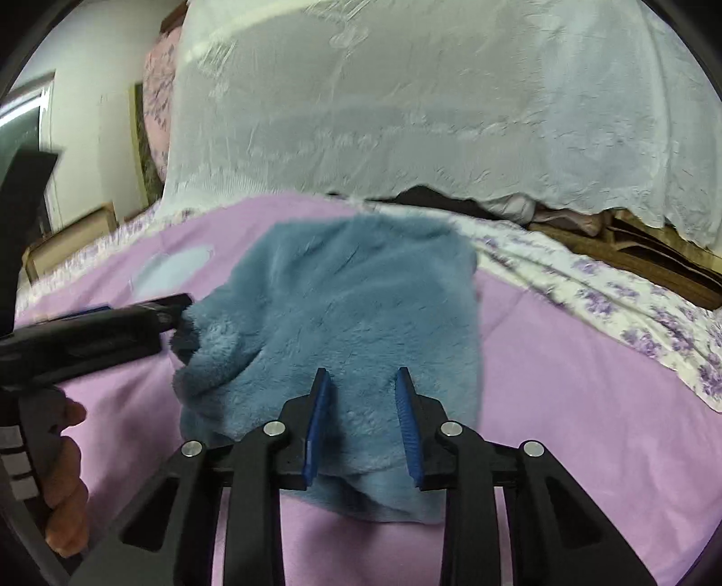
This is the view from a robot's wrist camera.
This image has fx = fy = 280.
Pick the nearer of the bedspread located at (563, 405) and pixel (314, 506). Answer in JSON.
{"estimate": "pixel (314, 506)"}

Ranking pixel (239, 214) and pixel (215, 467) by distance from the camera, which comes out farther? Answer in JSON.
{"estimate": "pixel (239, 214)"}

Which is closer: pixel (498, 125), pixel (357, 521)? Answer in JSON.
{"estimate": "pixel (357, 521)"}

